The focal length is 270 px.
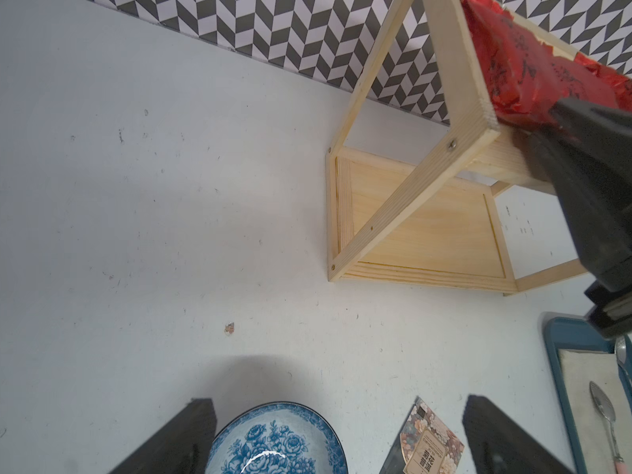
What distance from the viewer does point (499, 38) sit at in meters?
0.160

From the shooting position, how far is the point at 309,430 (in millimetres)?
233

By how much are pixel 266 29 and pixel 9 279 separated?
0.412m

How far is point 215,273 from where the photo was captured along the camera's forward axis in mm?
288

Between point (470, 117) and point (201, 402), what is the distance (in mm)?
166

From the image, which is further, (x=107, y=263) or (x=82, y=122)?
(x=82, y=122)

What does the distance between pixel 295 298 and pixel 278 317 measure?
0.093ft

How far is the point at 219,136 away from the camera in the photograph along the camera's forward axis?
1.167 feet

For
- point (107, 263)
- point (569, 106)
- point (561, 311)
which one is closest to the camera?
point (569, 106)

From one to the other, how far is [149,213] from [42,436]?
7.53 inches

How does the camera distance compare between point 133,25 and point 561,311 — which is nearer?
point 133,25

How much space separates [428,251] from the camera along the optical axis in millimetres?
367

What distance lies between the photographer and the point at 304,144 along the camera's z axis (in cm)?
39.7

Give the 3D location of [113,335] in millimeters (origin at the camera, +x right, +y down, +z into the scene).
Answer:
(-184, 84, 241)

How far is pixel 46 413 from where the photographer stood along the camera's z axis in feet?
0.684

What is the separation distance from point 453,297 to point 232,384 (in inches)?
12.26

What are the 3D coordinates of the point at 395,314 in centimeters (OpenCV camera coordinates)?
(10.4, 9.5, 33.6)

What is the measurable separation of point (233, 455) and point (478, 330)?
345 mm

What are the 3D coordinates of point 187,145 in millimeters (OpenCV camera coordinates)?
(-158, -105, 337)

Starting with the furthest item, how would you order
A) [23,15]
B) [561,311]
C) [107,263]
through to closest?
[561,311] > [23,15] > [107,263]

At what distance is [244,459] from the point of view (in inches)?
8.95

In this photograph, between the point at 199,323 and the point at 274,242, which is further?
the point at 274,242

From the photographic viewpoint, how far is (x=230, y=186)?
0.334 meters
